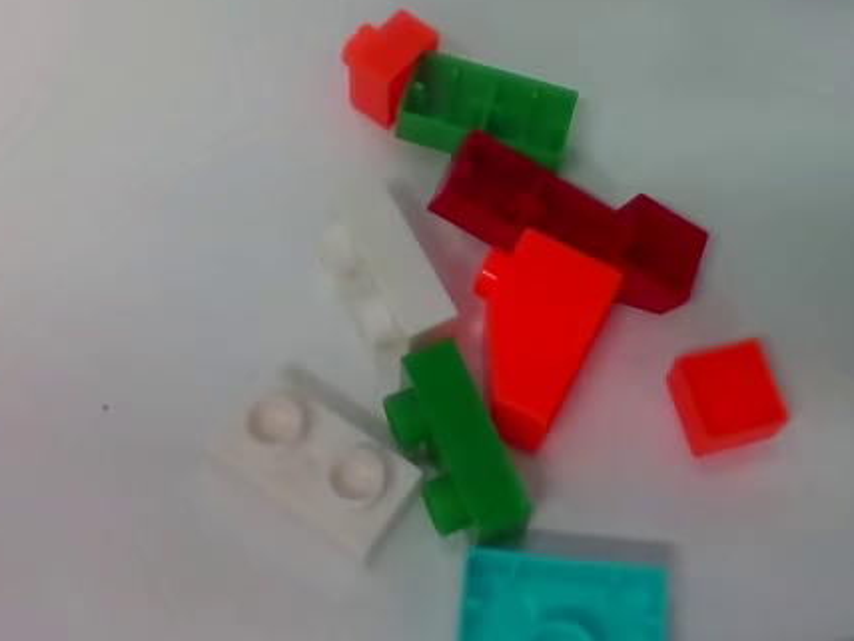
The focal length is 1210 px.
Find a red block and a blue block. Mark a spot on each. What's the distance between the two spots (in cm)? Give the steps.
Red block: at (727, 398), depth ≈ 20.5 cm
Blue block: at (549, 624), depth ≈ 18.4 cm
Difference in the image plane ≈ 4.3 cm
Depth difference = 20.5 − 18.4 = 2.1 cm
Total distance = √(difference in the image plane² + depth difference²) = √(4.3² + 2.1²) = 4.8 cm
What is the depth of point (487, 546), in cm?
19.2
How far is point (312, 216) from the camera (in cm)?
22.2
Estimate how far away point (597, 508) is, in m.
0.204
